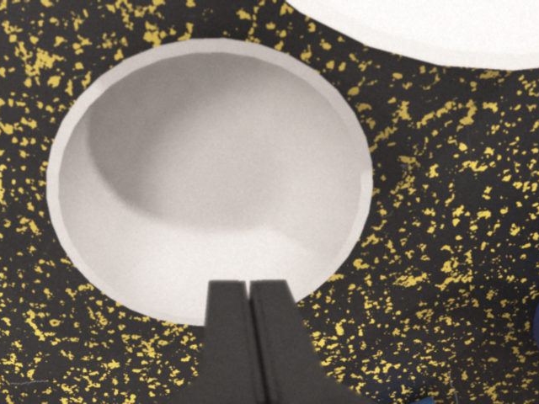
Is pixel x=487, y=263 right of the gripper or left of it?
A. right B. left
A. right
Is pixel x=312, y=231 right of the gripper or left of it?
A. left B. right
B. right
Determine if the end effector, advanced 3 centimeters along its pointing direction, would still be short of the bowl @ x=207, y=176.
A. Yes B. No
A. Yes
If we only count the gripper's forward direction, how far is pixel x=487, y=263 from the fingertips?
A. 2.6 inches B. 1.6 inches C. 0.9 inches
A. 2.6 inches
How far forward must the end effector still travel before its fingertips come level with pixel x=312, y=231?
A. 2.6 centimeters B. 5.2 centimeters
B. 5.2 centimeters
